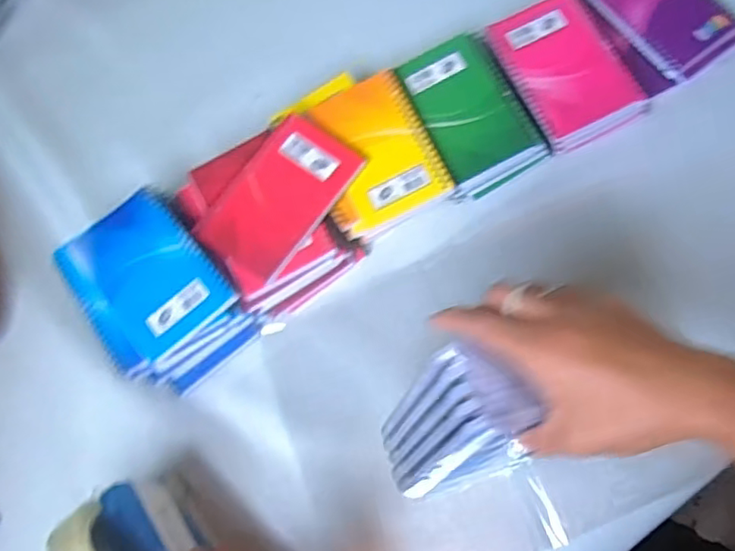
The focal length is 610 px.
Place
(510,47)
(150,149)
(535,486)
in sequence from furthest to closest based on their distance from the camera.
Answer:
(150,149)
(510,47)
(535,486)

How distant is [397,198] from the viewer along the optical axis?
1.682ft

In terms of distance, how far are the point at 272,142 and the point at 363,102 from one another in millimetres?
84

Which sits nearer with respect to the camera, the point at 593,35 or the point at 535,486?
the point at 535,486

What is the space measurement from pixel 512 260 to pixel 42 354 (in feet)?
1.35

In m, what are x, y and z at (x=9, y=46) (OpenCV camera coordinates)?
(-0.343, -0.221, 0.700)

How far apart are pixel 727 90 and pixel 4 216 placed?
646mm

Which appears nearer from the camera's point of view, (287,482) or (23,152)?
(287,482)

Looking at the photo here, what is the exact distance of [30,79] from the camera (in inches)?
26.94

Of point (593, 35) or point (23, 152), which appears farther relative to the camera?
point (23, 152)

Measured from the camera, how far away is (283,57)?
67.6cm

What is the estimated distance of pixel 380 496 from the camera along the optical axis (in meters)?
0.47

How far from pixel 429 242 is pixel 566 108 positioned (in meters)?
0.16

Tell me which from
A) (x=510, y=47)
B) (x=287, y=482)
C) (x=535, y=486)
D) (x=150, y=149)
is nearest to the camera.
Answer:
(x=535, y=486)

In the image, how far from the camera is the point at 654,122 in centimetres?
50.9

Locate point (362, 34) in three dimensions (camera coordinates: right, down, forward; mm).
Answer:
(3, -250, 675)

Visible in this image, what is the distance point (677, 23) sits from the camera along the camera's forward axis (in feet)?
1.73

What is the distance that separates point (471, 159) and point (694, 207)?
0.19 metres

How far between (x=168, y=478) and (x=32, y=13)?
503 millimetres

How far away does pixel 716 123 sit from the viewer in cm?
48.2

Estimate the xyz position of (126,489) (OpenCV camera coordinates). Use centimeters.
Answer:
(-16.6, 15.4, 45.4)

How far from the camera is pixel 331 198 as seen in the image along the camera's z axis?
52.2 centimetres

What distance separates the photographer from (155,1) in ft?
2.33
